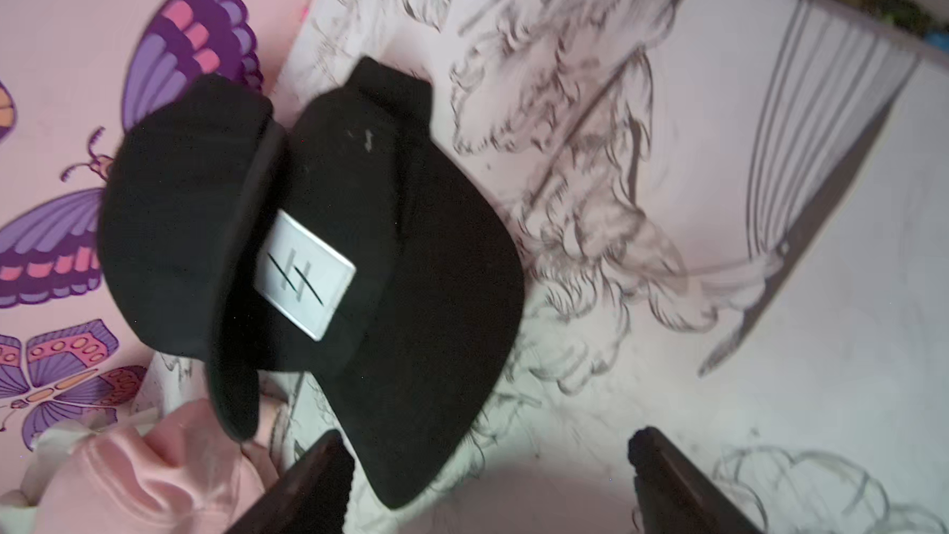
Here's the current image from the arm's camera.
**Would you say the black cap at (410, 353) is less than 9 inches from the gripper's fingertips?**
yes

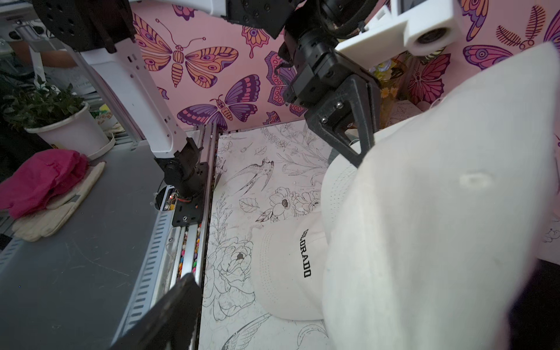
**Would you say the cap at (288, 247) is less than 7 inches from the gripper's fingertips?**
no

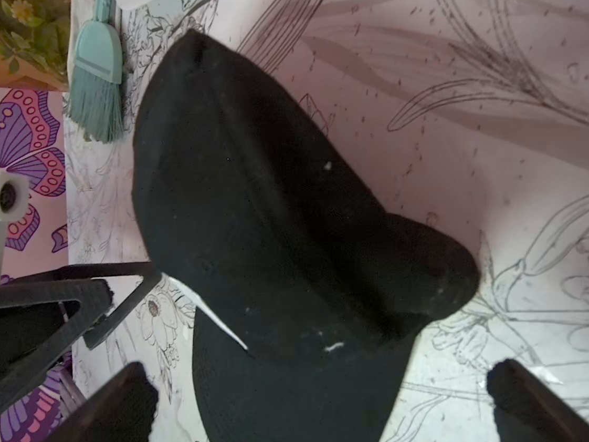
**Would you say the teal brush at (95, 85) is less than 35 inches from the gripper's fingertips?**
yes

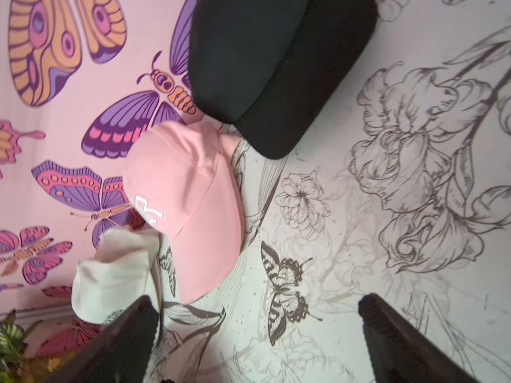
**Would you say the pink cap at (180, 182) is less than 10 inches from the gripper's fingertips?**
yes

